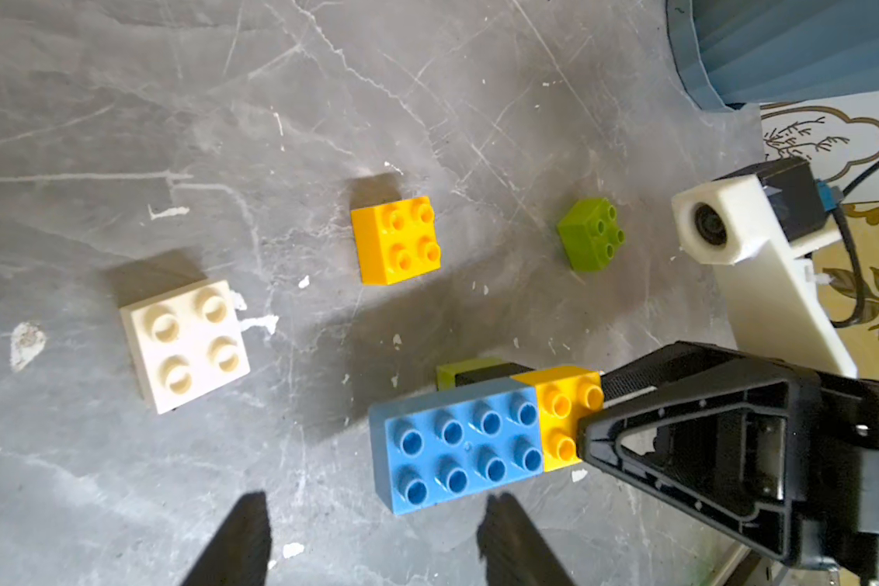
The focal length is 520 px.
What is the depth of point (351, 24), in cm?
23.6
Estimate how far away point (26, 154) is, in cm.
16.0
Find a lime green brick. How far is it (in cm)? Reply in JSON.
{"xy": [590, 230], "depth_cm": 30.6}
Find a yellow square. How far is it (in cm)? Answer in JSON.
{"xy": [398, 250], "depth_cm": 21.6}
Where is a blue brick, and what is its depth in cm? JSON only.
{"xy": [439, 460], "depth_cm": 18.3}
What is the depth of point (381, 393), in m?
0.234
